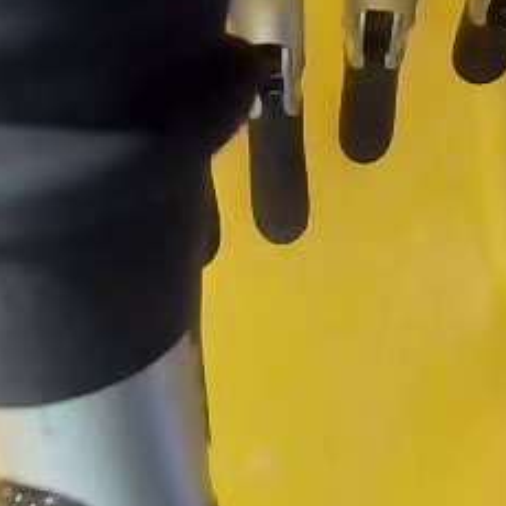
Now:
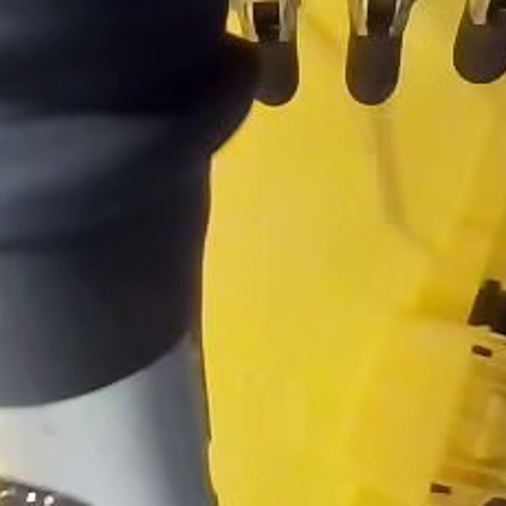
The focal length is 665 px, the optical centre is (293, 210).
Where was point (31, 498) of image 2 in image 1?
on the gripper
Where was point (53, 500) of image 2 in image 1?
on the gripper
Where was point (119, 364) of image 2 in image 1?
on the gripper
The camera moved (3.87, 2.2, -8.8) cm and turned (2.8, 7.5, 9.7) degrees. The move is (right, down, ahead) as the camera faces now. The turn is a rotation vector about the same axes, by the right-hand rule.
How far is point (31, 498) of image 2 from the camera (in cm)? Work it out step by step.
Same point in image 1: it moves with the camera, so can't triangulate
Depth by eye ≈ 6.0 cm
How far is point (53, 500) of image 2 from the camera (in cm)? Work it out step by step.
Same point in image 1: it moves with the camera, so can't triangulate
Depth by eye ≈ 6.1 cm
